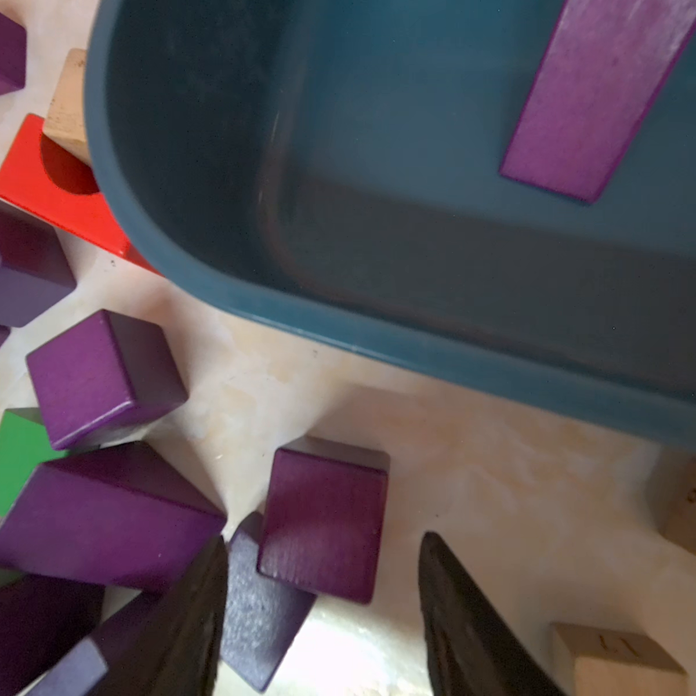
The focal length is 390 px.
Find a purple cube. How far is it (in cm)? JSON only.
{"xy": [105, 375], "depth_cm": 11.1}
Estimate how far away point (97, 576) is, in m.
0.111
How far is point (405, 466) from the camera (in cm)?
12.1
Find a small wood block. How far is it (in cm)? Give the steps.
Pixel: (325, 499)
Edge pixels: (265, 510), (381, 526)
Size in the image = √((381 − 265)² + (526 − 510)²) = 117 px
Real size ≈ 2.9 cm
Depth = focal length × real size / size in the image = 390 × 2.9 / 117 = 9.7 cm
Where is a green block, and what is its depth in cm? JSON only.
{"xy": [20, 450], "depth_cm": 12.9}
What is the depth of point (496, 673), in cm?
6.1
